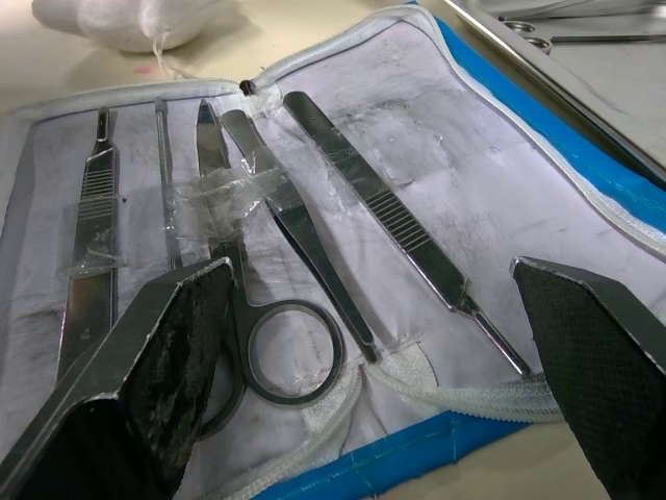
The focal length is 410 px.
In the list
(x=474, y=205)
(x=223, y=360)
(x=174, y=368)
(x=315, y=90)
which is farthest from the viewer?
(x=315, y=90)

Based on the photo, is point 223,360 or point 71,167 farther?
point 71,167

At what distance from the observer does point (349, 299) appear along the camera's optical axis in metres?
0.102

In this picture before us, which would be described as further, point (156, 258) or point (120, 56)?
point (120, 56)

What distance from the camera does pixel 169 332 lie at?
65 mm

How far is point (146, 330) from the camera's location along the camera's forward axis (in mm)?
62

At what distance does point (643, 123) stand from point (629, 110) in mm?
14

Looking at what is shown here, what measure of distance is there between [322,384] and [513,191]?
0.253 ft

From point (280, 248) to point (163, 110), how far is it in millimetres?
79

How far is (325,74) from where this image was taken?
0.162 metres

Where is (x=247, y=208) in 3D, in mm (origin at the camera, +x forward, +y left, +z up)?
(119, 25, 11)

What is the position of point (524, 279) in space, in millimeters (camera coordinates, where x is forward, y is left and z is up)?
(96, -45, -8)

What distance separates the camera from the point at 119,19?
0.194 metres

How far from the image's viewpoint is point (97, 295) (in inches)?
3.98

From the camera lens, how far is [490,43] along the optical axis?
17.7 cm

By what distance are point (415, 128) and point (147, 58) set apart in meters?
0.134

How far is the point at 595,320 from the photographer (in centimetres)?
6.9

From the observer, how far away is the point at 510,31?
0.169 metres

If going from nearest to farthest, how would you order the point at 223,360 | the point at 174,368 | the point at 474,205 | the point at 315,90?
1. the point at 174,368
2. the point at 223,360
3. the point at 474,205
4. the point at 315,90

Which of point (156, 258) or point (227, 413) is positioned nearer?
point (227, 413)

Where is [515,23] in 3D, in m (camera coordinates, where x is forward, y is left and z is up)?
(0.184, -0.082, 0.101)

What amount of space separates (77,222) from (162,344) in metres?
0.075

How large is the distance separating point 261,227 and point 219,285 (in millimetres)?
30
